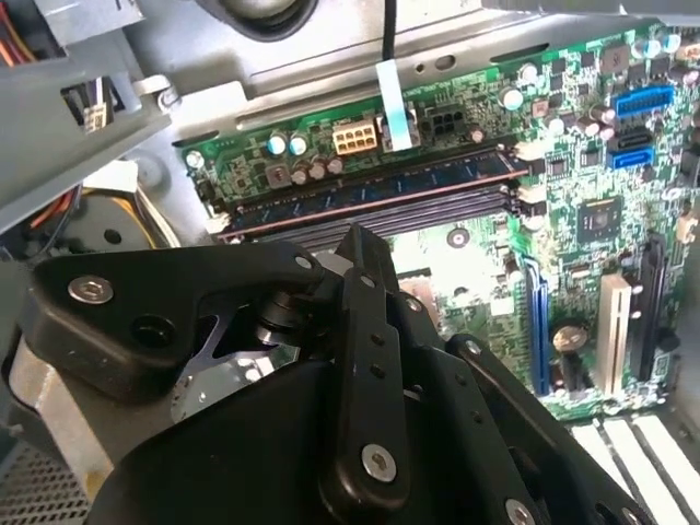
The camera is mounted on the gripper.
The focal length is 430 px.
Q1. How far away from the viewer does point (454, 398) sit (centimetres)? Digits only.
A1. 8.2

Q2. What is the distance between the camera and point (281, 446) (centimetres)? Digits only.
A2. 6.6

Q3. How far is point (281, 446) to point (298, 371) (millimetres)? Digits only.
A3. 18

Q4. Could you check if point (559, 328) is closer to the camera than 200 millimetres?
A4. No.

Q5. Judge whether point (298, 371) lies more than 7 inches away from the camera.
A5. No.

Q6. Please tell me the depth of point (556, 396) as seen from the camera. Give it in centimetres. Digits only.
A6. 28.9

